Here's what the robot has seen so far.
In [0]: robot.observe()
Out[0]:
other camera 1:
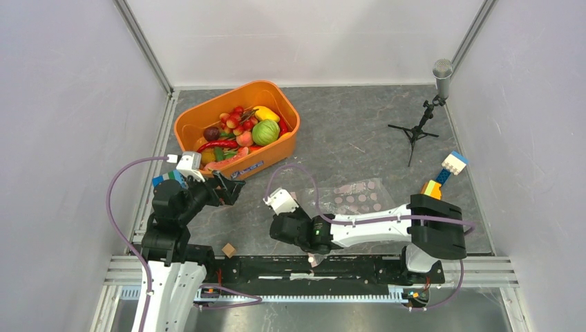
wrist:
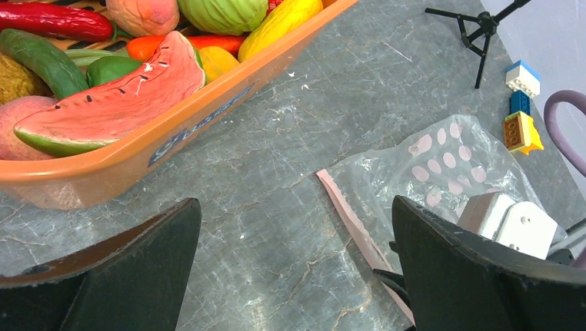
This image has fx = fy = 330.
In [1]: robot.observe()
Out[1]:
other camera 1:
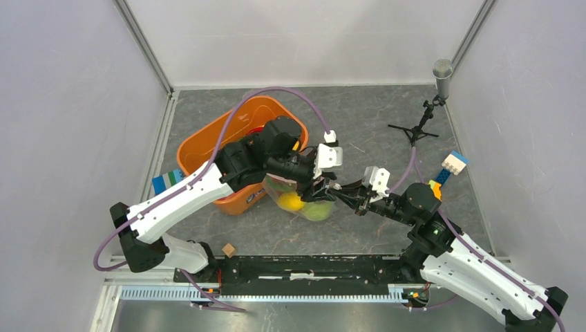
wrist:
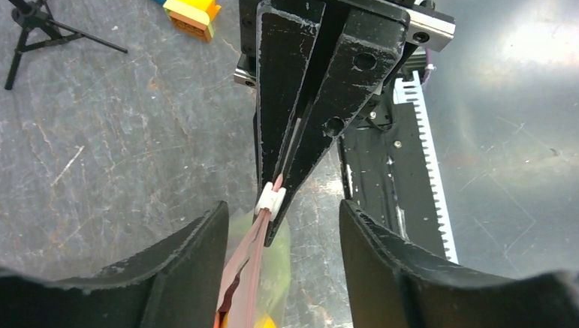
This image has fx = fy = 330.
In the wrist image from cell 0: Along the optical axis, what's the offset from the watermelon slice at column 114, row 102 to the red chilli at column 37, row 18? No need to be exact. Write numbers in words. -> six centimetres
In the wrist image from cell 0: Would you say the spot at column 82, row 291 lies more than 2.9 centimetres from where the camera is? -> yes
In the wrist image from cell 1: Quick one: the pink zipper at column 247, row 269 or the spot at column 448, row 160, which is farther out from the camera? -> the spot at column 448, row 160
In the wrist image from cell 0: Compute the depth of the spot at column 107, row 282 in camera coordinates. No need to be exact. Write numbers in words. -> eight centimetres
